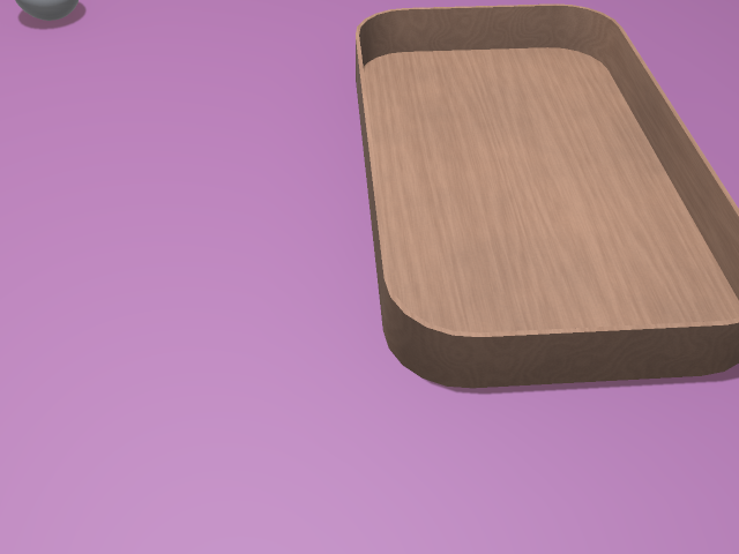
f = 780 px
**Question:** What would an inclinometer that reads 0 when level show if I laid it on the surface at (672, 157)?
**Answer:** About 90°

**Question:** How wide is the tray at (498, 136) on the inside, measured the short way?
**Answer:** About 11.1 cm

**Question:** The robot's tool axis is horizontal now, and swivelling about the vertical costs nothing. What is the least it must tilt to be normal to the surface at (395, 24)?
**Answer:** About 0°

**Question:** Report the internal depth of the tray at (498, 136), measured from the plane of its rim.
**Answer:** About 2.0 cm

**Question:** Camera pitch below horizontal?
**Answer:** About 44°

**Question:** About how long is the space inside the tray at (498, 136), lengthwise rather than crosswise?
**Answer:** About 19.1 cm

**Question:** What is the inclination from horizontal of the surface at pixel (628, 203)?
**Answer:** About 0°

